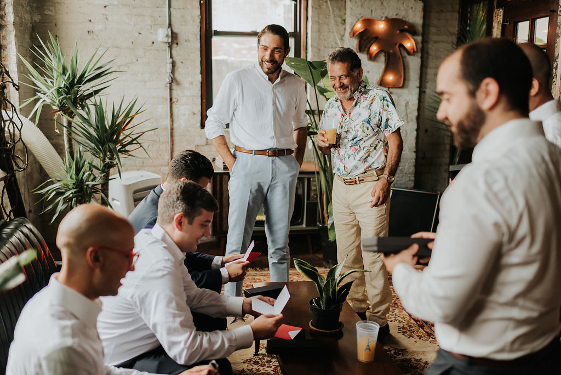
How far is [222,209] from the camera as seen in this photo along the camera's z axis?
14.4 feet

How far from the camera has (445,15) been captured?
5.12m

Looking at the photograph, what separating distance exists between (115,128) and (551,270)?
3.23 meters

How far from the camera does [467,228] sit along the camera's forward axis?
93cm

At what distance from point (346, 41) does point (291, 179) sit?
2460 mm

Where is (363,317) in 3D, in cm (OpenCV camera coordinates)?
(57, 90, 316)

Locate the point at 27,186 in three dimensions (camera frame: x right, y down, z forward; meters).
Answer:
(-2.33, -0.01, 4.22)

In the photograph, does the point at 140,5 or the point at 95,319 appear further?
the point at 140,5

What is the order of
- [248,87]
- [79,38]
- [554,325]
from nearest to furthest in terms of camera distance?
[554,325], [248,87], [79,38]

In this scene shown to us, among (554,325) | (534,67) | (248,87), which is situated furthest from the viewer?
(248,87)

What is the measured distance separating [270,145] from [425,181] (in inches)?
116

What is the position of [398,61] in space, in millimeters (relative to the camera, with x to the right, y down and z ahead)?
(1272, -1367, 4945)

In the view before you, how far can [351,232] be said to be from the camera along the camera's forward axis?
3.14 meters

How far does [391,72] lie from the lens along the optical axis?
4945mm

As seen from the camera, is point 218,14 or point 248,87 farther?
point 218,14

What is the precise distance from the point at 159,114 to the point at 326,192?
196 centimetres

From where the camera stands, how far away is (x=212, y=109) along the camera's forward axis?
122 inches

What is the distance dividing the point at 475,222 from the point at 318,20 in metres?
4.34

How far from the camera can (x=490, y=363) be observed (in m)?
1.03

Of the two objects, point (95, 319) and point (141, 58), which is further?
point (141, 58)

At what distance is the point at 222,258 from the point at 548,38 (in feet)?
11.7

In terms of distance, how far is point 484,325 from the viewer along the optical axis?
3.33 feet

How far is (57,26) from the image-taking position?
453 cm
